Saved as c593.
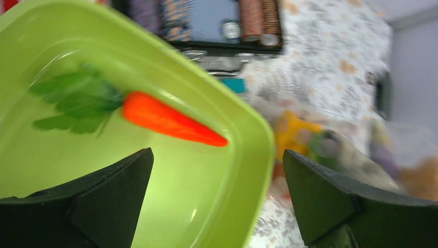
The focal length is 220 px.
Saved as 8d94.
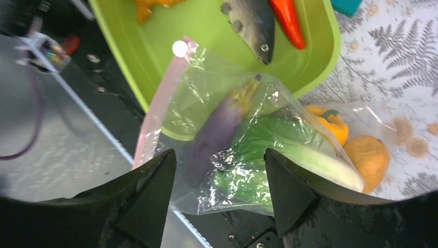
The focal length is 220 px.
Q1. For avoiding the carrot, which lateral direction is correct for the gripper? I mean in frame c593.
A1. Right.

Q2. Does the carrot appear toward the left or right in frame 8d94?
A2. Right.

